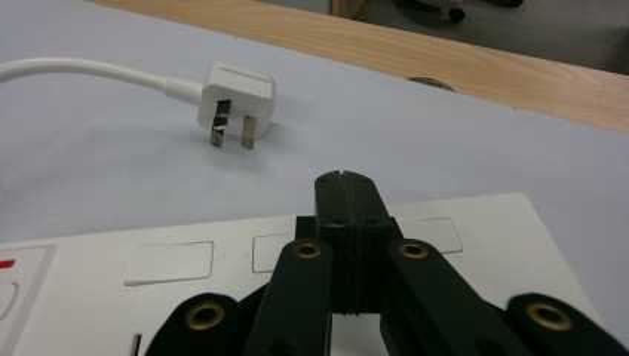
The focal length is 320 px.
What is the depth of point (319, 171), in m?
0.168
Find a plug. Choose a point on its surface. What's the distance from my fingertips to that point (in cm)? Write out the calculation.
Where the fingertips would meet: at (339, 196), depth ≈ 11.2 cm
Plug: at (236, 106), depth ≈ 16.0 cm
Ahead = object depth - fingertip depth = 16.0 - 11.2 = 4.8 cm
Right of the fingertips ≈ -4.7 cm
Down from the fingertips ≈ -4.2 cm
Total distance = sqrt(ahead^2 + right^2 + down^2) = sqrt(4.8^2 + (-4.7)^2 + (-4.2)^2) = 7.9 cm
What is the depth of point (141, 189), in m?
0.164
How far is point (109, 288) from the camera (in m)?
0.108
